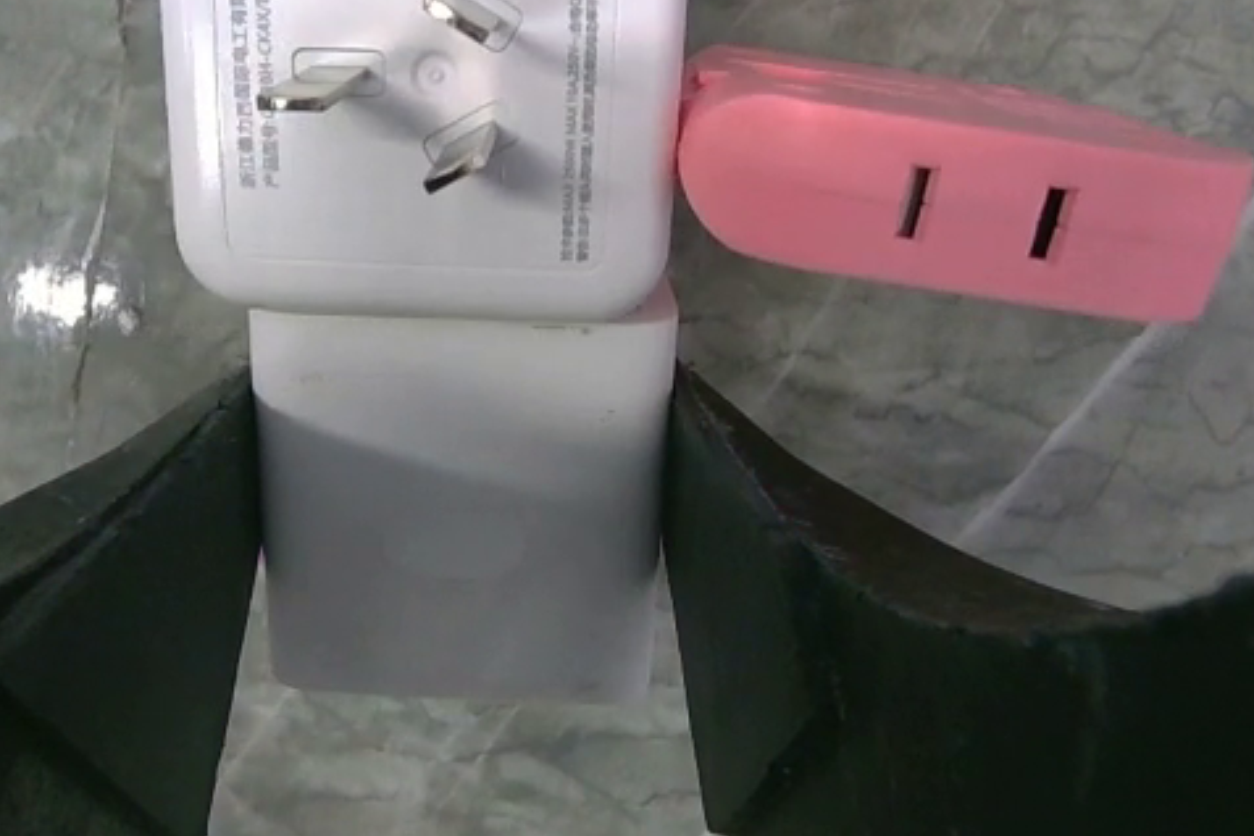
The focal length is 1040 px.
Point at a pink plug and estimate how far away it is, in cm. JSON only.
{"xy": [995, 193], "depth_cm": 10.5}
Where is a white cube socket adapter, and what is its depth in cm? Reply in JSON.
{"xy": [421, 51], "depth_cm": 10.6}
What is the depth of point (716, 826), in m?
0.105
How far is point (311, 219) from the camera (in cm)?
11.2
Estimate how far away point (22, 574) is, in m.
0.077
